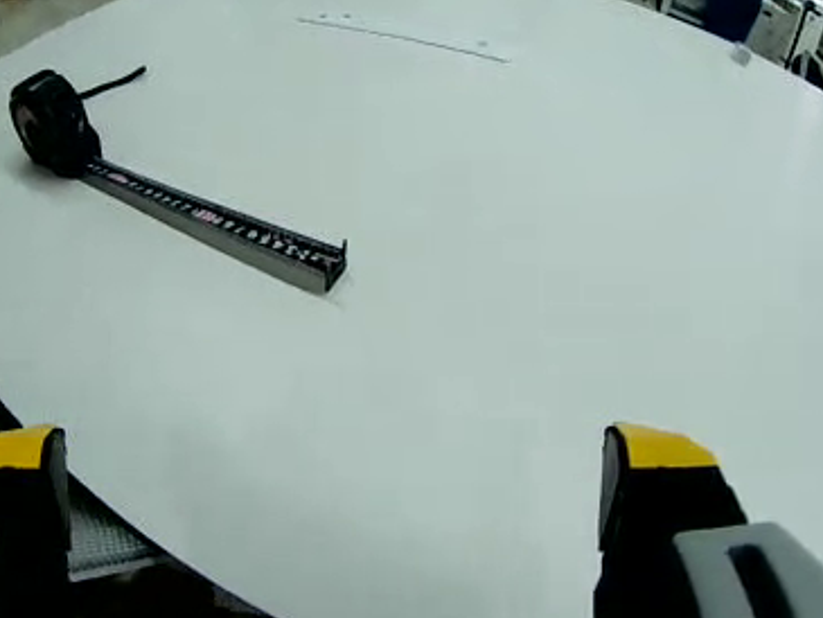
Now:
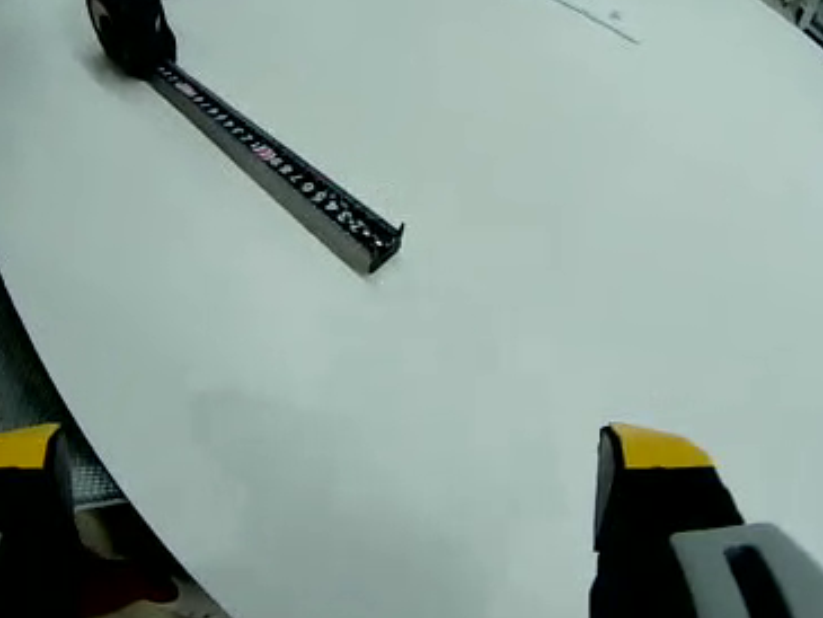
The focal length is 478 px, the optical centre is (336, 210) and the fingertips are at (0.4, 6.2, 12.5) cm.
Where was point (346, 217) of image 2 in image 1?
[293, 250]
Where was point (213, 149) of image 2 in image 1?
[154, 224]
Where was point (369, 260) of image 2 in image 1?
[322, 281]
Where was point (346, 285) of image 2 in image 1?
[302, 307]
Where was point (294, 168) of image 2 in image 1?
[235, 222]
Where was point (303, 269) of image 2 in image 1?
[257, 303]
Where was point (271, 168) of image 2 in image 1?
[215, 226]
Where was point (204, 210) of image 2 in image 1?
[159, 275]
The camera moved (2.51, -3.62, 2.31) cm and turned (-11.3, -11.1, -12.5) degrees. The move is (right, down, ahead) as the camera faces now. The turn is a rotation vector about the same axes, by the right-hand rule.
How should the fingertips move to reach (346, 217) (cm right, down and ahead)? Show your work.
In image 1: (293, 250)
Lens distortion: small
With the camera's turn undone = (293, 250) rotated by (11.3, 11.1, 12.5) degrees = (388, 156)
Shift in y = 156 - 217 = -61 px
Pixels from centre = 156 - 210 = -54 px
Depth = (focal length * move down - pixels from centre * move ahead) / shift = (478 * (-3.62) - (-54) * 2.31) / (-61) = (-1730.36 - (-124.74)) / (-61) = -1605.62 / (-61) = 26.3 cm
Right of the camera = (x - centre x) * depth / focal length = (346 - 336) * 26.3 / 478 = 0.6 cm
Down from the camera = (y - centre y) * depth / focal length = (217 - 210) * 26.3 / 478 = 0.4 cm
Offset = (right, down, depth) - fingertips = (0.6, 0.4, 26.3) - (0.4, 6.2, 12.5) = (0.2, -5.8, 13.8) cm
Would the fingertips close on that exact spot? no
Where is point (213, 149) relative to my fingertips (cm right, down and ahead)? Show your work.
In image 1: (154, 224)
Lens distortion: too large to triangulate
Depth ≈ 31.3 cm
Right of the camera ≈ -8.3 cm
Down from the camera ≈ -4.0 cm
Offset = (right, down, depth) - fingertips = (-8.3, -4.0, 31.3) - (0.4, 6.2, 12.5) = (-8.7, -10.2, 18.8) cm
Would the fingertips close on that exact spot? no
